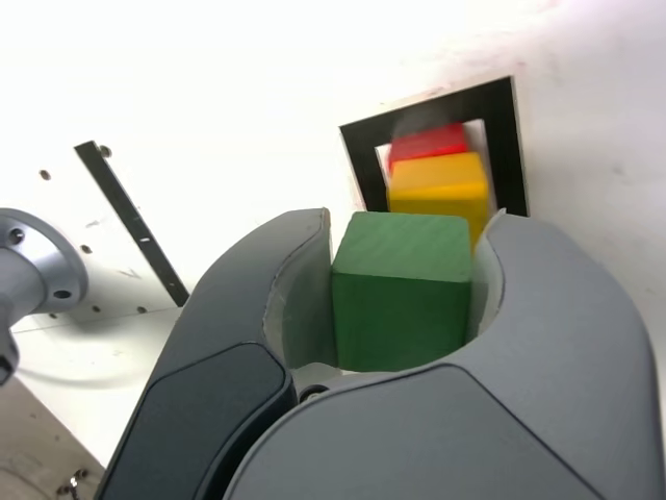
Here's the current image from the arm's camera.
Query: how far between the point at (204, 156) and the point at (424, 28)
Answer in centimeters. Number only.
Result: 15.6
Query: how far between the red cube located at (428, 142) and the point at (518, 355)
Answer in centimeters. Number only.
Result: 17.7
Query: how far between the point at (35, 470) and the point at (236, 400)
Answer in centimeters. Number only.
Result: 281.2
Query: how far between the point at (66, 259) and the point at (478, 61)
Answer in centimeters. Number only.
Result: 34.3
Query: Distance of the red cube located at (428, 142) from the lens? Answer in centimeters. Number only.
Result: 22.0
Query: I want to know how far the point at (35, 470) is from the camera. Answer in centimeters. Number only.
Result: 212.8
